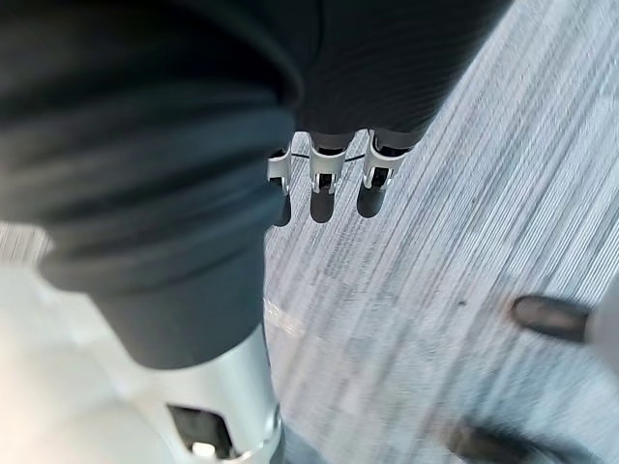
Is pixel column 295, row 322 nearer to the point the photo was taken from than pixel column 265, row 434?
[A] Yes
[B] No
B
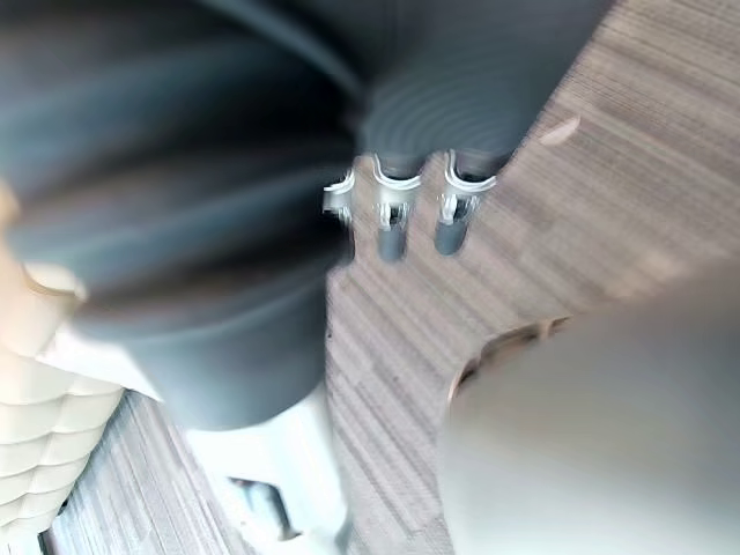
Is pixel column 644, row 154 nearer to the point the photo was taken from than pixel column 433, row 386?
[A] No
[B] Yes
B
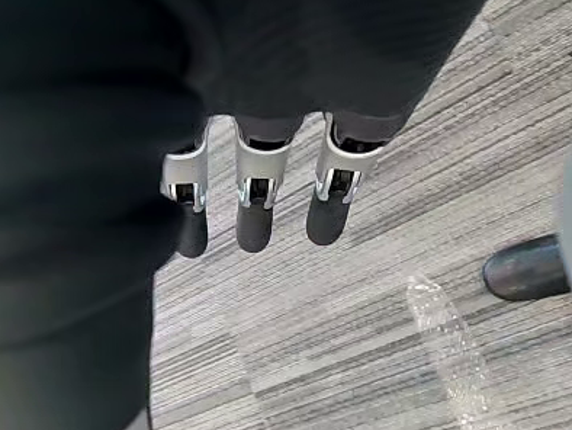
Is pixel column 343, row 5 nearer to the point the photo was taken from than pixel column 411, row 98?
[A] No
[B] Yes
B
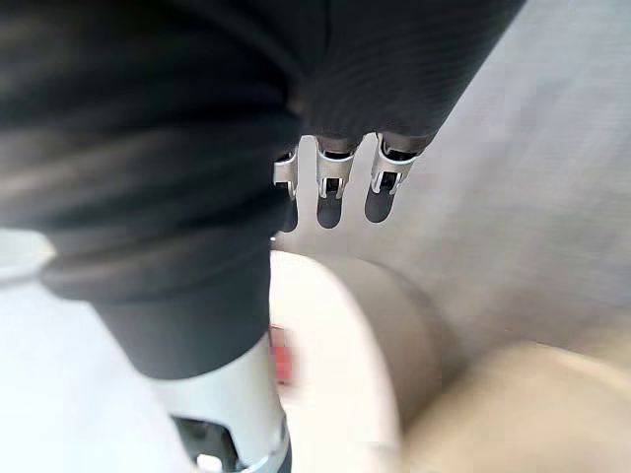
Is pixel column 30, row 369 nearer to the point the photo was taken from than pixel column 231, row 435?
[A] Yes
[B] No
B
